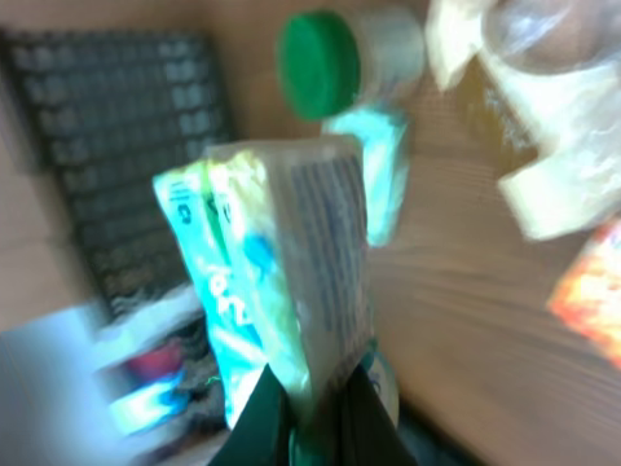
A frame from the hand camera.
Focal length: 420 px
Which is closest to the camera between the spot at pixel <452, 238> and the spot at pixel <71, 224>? The spot at pixel <452, 238>
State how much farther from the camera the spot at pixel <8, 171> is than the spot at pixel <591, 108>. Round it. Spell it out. Forty-four centimetres
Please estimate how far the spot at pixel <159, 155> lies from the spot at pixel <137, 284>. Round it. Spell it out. Eighteen centimetres
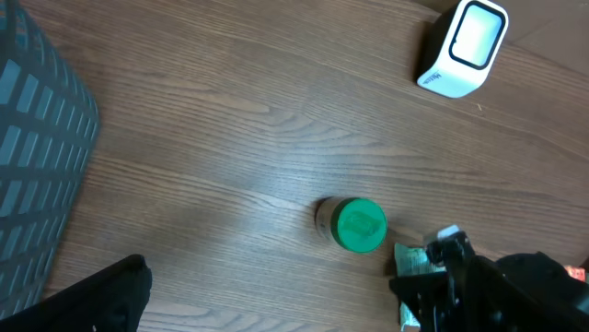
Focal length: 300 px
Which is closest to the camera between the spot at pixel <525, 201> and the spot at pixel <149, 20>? The spot at pixel <149, 20>
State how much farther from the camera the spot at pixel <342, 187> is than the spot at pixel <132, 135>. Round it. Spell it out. Six centimetres
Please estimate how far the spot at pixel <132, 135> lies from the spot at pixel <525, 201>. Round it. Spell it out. Sixty-five centimetres
